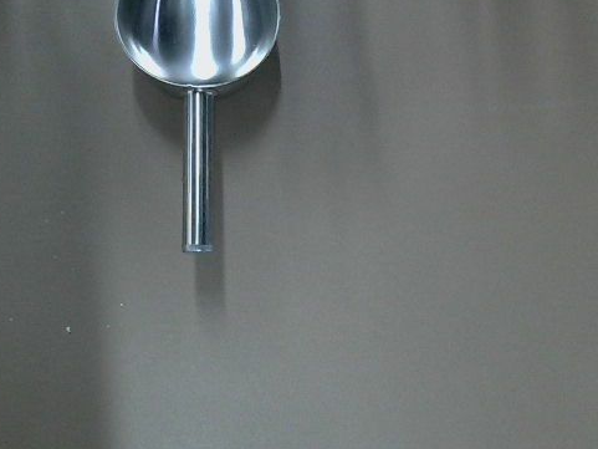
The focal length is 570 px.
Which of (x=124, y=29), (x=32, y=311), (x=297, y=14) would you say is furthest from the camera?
(x=297, y=14)

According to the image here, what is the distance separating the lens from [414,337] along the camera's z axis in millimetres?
386

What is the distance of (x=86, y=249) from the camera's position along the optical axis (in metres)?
0.362

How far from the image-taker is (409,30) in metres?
0.395

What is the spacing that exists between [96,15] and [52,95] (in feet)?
0.193

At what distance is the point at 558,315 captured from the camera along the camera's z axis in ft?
1.311

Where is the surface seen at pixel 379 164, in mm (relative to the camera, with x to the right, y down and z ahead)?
(53, -39, 388)

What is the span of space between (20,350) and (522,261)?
33.6 centimetres

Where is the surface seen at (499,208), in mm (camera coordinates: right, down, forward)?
(134, -11, 398)

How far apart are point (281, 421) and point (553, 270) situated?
210 millimetres

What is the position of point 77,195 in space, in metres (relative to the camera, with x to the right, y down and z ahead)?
(-0.142, -0.019, 0.362)

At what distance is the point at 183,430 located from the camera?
0.364 m

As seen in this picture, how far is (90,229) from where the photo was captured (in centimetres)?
36.2

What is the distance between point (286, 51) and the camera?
1.259ft

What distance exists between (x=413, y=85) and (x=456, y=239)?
107 mm

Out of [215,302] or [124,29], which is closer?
[124,29]

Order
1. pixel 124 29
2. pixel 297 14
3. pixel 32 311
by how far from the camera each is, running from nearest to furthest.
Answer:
pixel 124 29 → pixel 32 311 → pixel 297 14

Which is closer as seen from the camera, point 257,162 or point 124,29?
point 124,29

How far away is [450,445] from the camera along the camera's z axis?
1.266 ft

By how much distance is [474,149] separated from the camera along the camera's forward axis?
15.64 inches

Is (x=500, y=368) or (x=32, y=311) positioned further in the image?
(x=500, y=368)

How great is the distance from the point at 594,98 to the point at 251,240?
25.4 cm

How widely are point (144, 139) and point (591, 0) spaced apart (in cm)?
31.7
